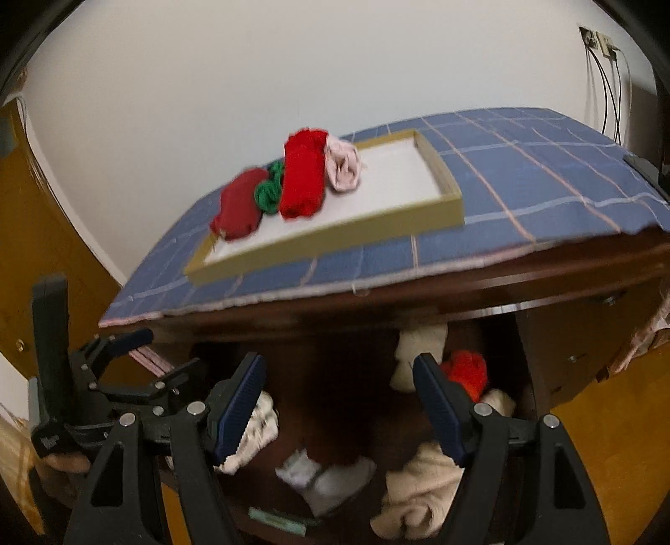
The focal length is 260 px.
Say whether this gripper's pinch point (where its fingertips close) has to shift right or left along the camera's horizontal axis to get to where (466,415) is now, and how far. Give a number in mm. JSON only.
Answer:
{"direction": "right", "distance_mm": 40}

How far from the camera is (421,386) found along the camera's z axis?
0.313 feet

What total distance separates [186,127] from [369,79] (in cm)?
53.3

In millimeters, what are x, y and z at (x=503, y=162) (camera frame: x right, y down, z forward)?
(190, -142, 225)

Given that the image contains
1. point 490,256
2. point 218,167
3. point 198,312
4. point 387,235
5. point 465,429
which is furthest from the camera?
point 218,167

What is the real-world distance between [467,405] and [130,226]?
132.1 centimetres

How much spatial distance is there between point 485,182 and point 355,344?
0.262 metres

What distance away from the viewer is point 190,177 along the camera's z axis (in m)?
0.699

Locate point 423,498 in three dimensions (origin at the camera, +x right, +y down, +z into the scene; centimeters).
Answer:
(6.6, 16.1, 13.9)

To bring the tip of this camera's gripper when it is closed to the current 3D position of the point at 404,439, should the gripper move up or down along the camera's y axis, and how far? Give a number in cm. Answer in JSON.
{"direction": "down", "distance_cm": 13.0}

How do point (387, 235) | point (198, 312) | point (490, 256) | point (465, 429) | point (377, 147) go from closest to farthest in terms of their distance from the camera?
point (465, 429) < point (490, 256) < point (387, 235) < point (198, 312) < point (377, 147)

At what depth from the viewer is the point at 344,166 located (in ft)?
0.975

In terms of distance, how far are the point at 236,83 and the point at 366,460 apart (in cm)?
79.6

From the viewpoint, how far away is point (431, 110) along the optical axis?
1.612 ft

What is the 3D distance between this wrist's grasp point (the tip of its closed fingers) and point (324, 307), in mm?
78

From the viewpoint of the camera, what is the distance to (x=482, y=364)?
23.5 centimetres

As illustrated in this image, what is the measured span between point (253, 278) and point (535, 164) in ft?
1.110

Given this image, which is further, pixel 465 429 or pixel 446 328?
pixel 446 328

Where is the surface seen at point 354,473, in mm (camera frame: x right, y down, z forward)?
(18, 198, 222)

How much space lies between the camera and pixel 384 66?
0.425m

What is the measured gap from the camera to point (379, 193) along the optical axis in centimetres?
26.9

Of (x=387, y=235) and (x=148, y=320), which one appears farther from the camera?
(x=148, y=320)

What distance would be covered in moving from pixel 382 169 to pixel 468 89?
1.395 feet

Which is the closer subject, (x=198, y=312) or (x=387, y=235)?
(x=387, y=235)

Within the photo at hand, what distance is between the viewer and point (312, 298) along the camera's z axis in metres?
0.210

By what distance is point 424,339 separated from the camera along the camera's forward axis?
0.955 ft

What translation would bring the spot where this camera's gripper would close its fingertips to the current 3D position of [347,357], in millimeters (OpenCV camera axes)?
(12, 60, 214)
